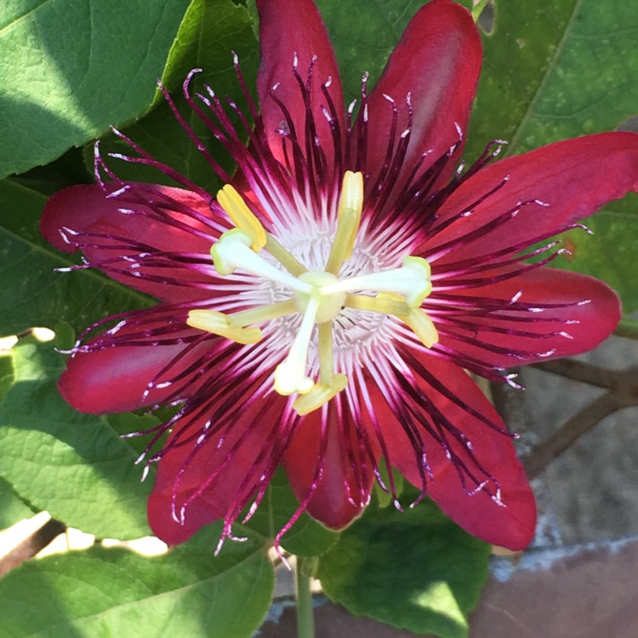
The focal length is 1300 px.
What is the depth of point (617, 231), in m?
0.253
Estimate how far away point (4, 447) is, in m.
0.240
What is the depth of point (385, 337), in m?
0.232
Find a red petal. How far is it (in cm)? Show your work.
Position in the image: (484, 450)
Opposite edges: (416, 375), (521, 549)
Span in pixels = sqrt((521 - 416)**2 + (549 - 375)**2) = 203 px
Actual span ~ 3.4 cm
Distance = focal length * actual span / span in pixels = 1300 * 3.4 / 203 = 21.8 cm
